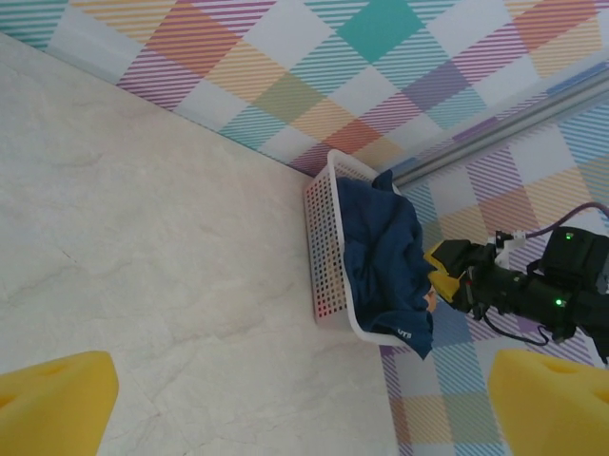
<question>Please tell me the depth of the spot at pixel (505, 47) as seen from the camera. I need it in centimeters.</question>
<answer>approximately 55.7 centimeters</answer>
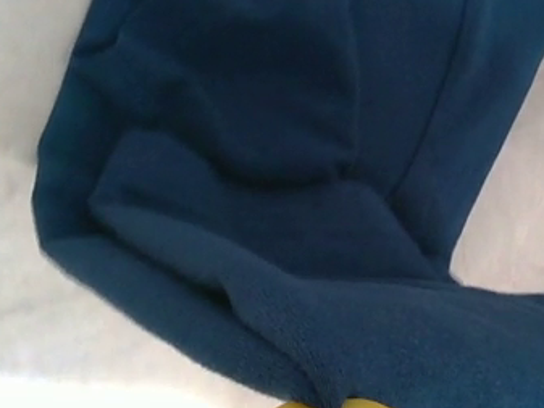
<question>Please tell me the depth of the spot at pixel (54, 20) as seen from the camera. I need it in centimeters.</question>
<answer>approximately 22.5 centimeters</answer>
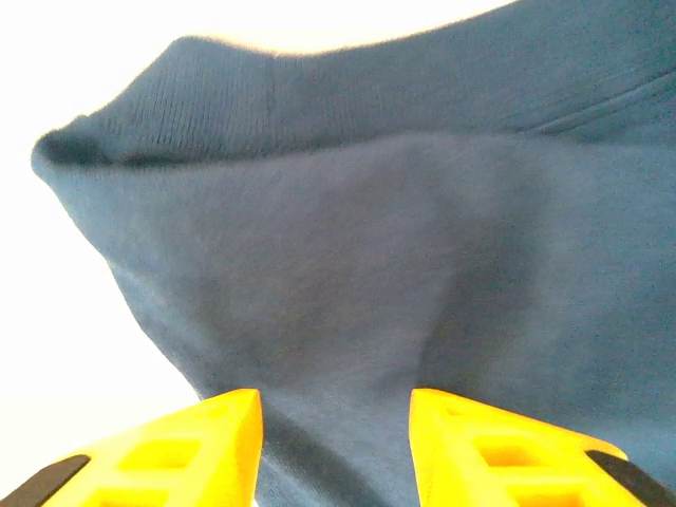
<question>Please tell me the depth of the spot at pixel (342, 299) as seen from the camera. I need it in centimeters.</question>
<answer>approximately 8.7 centimeters</answer>
